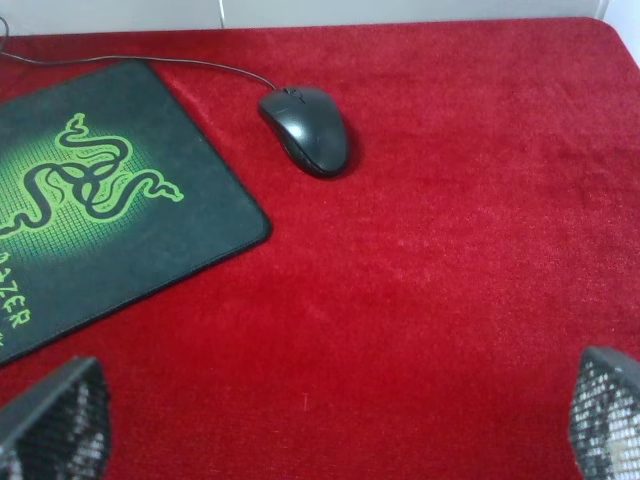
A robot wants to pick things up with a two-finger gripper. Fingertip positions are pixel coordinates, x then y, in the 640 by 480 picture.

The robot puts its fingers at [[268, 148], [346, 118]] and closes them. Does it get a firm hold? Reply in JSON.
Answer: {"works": true}

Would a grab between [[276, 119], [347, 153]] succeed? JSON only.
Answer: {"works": false, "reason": "too_narrow"}

